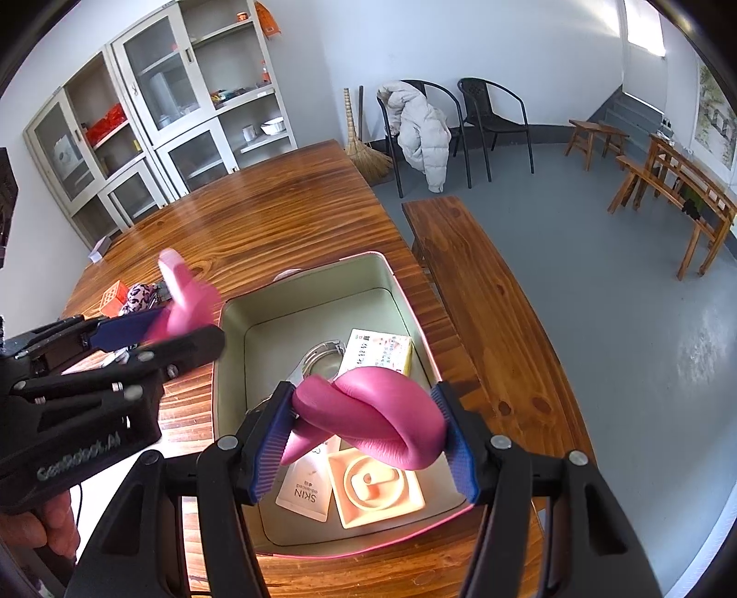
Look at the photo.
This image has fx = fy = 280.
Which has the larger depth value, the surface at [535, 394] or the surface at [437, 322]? the surface at [535, 394]
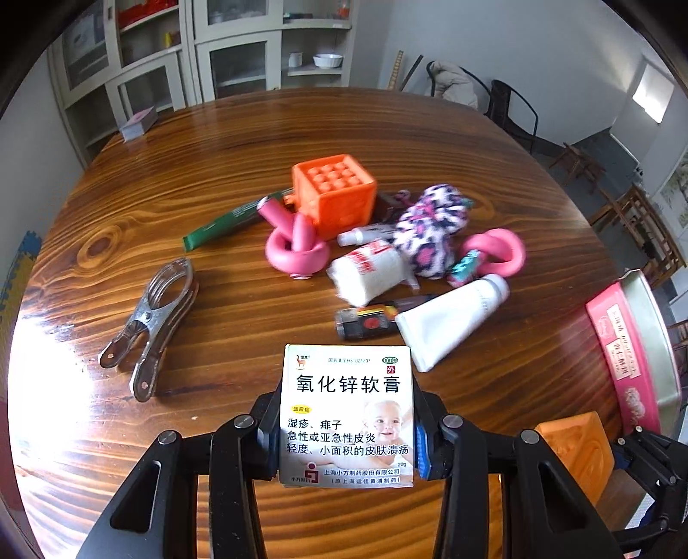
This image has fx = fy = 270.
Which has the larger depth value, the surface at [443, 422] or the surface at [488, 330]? the surface at [488, 330]
